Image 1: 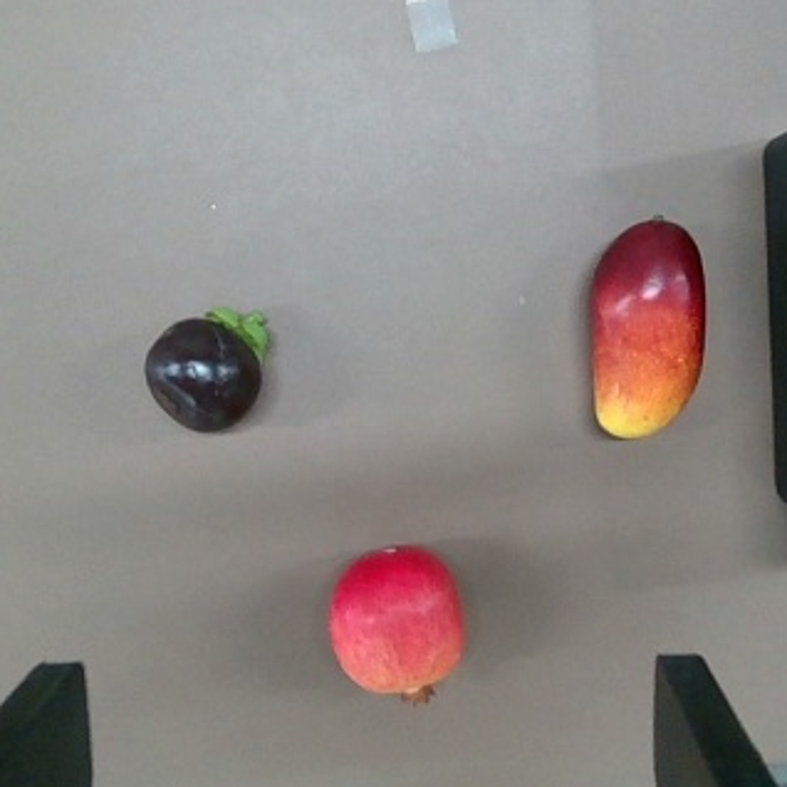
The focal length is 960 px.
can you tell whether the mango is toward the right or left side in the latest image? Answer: Right
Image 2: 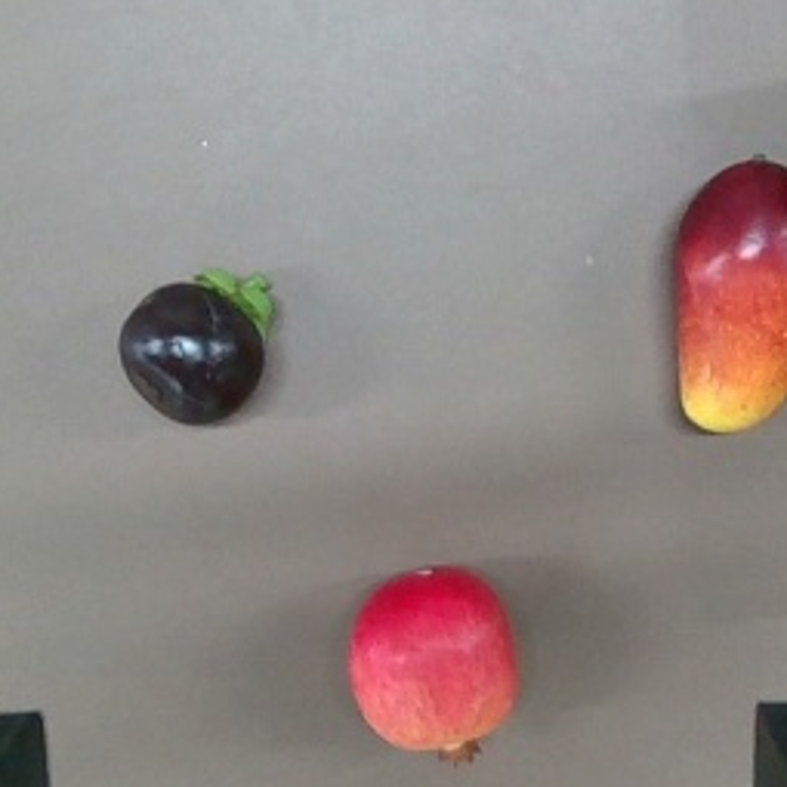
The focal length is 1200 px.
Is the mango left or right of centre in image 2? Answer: Right
